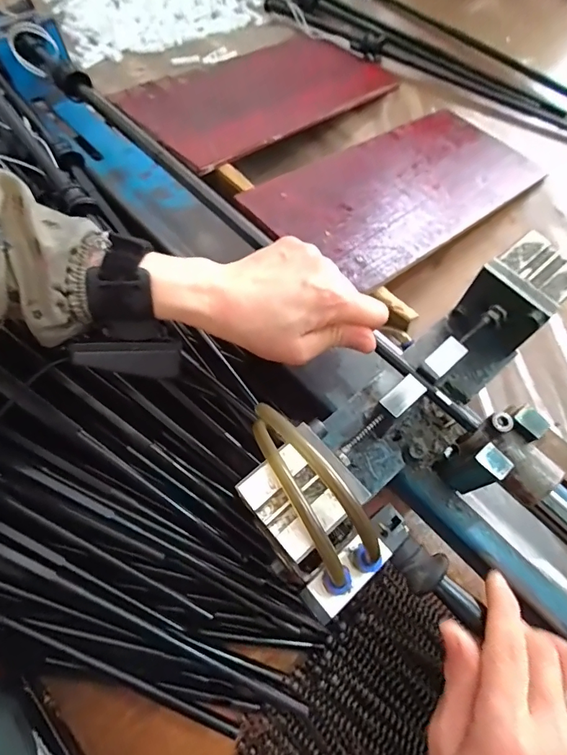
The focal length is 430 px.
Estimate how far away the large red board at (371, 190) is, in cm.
47.4
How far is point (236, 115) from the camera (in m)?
0.534
